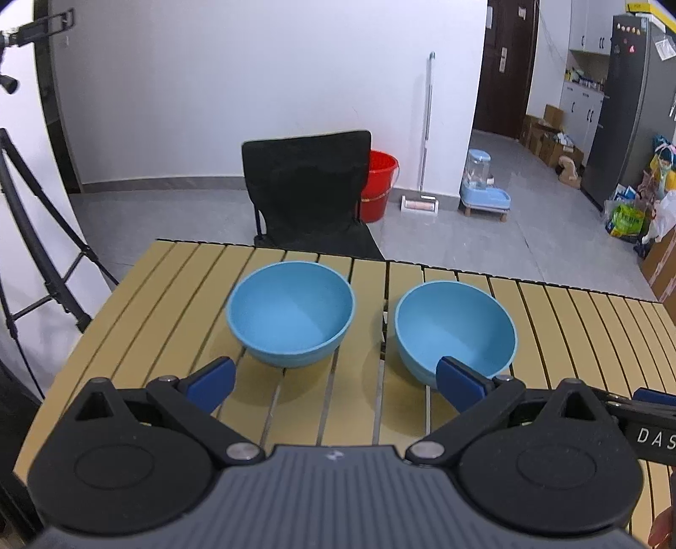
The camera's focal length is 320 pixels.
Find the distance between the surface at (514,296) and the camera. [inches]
approximately 18.7 inches

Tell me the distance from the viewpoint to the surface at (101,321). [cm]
approximately 41.9 centimetres

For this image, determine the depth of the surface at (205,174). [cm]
approximately 182.4 centimetres

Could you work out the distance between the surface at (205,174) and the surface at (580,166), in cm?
approximately 347.5 centimetres

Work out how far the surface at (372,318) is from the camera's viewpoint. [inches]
approximately 17.4 inches

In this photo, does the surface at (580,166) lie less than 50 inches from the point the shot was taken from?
no

